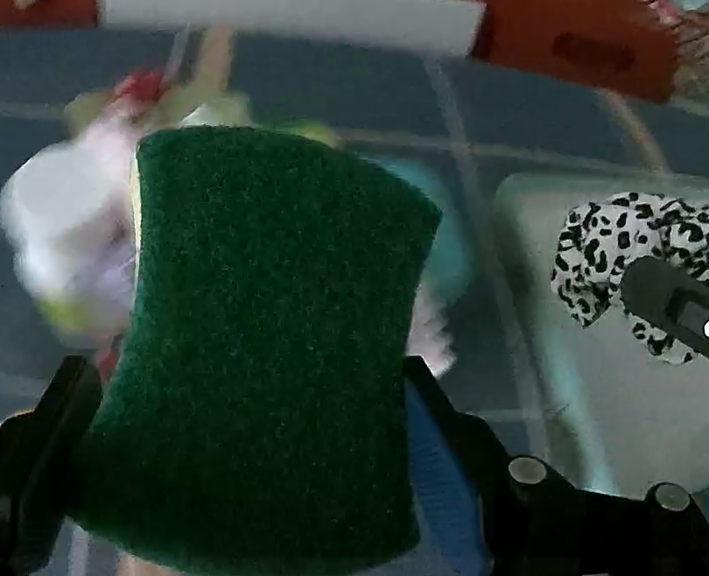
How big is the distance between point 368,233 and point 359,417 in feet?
0.130

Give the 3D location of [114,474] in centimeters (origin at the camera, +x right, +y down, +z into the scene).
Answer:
(-4.0, 3.4, 8.3)

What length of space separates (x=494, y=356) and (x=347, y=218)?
8.71 inches

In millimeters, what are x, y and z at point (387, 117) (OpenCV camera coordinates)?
(30, -136, 422)

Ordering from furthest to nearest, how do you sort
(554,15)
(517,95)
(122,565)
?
(554,15)
(517,95)
(122,565)

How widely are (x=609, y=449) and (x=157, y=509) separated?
0.286 m

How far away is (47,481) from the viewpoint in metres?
0.073

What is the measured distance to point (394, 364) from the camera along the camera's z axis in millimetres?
111

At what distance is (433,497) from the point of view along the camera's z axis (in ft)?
0.303

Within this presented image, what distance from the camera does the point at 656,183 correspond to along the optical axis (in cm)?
45.7

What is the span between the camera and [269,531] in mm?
89

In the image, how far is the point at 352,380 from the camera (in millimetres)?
105

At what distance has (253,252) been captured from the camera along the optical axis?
10.5 centimetres

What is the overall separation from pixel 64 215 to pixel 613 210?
0.206 metres

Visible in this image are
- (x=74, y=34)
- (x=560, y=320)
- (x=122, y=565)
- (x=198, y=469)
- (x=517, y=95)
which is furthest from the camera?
(x=517, y=95)

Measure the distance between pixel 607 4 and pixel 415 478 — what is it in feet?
2.501

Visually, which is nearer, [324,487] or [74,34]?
[324,487]

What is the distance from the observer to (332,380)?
103 mm

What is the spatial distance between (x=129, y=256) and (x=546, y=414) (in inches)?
9.51

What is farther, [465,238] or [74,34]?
[74,34]

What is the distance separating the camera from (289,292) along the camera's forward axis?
0.105 metres

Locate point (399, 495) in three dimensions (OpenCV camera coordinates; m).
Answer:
(0.010, 0.041, 0.103)

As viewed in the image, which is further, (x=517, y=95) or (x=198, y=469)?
(x=517, y=95)
